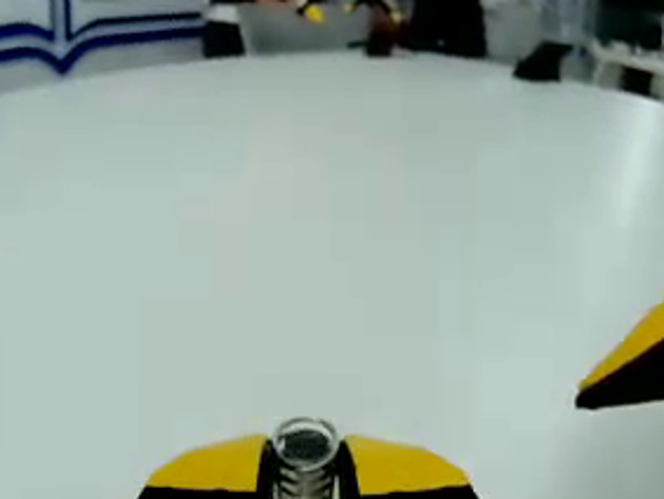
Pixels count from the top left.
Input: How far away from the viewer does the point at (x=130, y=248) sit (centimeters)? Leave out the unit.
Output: 30.4
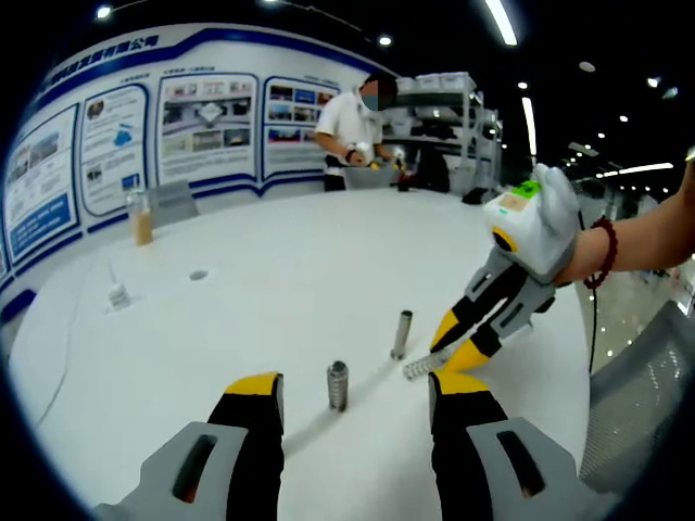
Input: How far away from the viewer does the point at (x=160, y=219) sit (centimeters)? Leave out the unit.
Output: 110.4
